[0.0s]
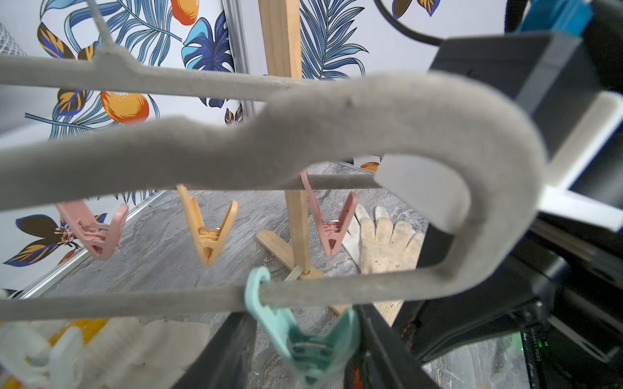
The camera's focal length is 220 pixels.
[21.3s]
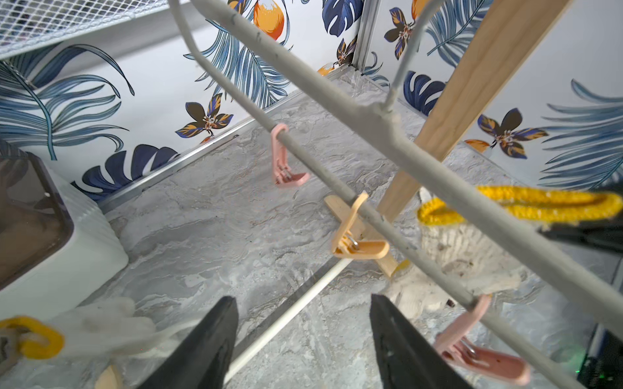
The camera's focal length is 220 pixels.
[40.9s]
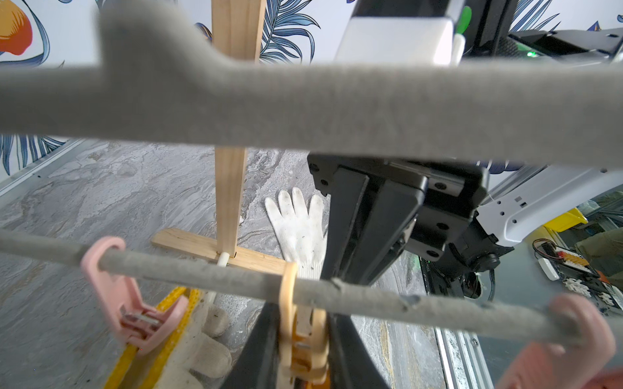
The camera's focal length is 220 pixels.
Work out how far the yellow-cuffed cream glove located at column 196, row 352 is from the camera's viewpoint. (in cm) ~28.3 cm.
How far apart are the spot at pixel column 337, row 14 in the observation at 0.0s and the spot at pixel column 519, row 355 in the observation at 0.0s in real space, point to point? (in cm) ~64.4 cm.
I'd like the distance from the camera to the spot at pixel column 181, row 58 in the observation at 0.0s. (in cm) ~48.4 cm.
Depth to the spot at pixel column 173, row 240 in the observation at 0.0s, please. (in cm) ~42.9 cm.
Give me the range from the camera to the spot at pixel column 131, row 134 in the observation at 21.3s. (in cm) ~41.5 cm.
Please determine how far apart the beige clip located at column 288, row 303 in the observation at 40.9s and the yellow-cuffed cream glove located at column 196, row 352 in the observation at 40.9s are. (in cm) ~29.0 cm.
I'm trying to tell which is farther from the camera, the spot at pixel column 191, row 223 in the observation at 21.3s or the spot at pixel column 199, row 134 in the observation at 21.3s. The spot at pixel column 199, row 134 in the observation at 21.3s.
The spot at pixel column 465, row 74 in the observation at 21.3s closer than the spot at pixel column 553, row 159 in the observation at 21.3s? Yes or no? Yes.
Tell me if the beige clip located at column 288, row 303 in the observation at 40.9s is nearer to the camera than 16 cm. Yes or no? Yes.
